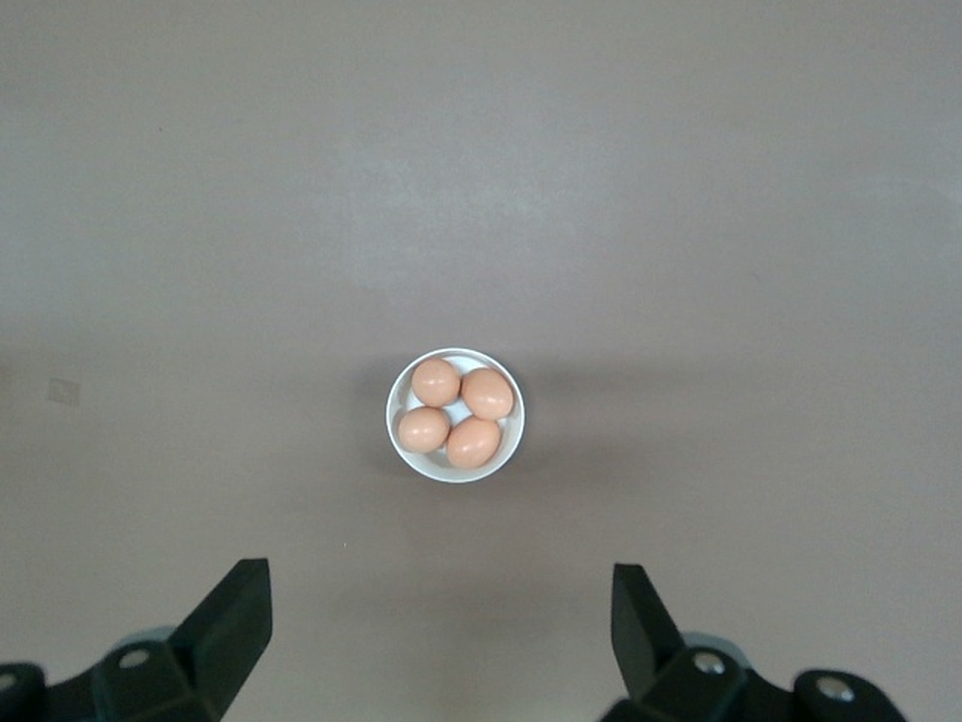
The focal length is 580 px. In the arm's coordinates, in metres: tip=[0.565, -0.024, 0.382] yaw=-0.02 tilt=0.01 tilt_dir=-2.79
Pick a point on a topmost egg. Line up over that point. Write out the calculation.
Topmost egg: pixel (436, 382)
Spot straight below the gripper: (471, 384)
Offset right in the picture ≈ -0.029 m
Offset up in the picture ≈ 0.004 m
Picture right, in the arm's axes = (cos(yaw), sin(yaw)) = (cos(-0.02), sin(-0.02)) = (1.000, -0.020)
Picture up, in the arm's axes = (-sin(yaw), cos(yaw)) = (0.020, 1.000)
Move = offset right × picture right + offset up × picture up = -0.029 × (1.000, -0.020) + 0.004 × (0.020, 1.000) = (-0.029, 0.005) m
Target = tip + move = (0.565, -0.024) + (-0.029, 0.005) = (0.536, -0.019) m
Distance to move = √((-0.029)² + 0.005²) = 0.029 m
Already lined up (within 0.02 m)? 0.029 ≥ 0.02, so no
